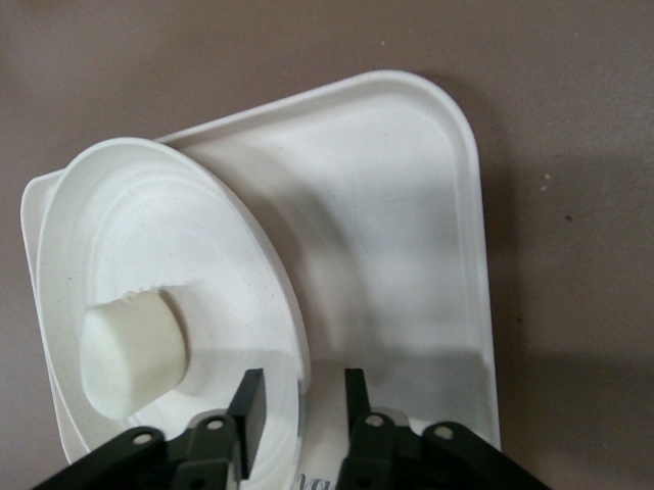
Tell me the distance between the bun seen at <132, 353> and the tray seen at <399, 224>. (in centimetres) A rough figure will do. I get 13 centimetres.
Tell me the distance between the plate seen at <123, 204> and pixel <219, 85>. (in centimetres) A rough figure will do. I get 8 centimetres.
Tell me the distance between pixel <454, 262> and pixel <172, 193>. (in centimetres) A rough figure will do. I get 13 centimetres.
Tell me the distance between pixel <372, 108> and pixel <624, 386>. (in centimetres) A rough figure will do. I get 12 centimetres.
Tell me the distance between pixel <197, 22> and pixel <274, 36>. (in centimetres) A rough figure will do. I get 5 centimetres.
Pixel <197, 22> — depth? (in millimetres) It's roughly 189 millimetres from the lens.
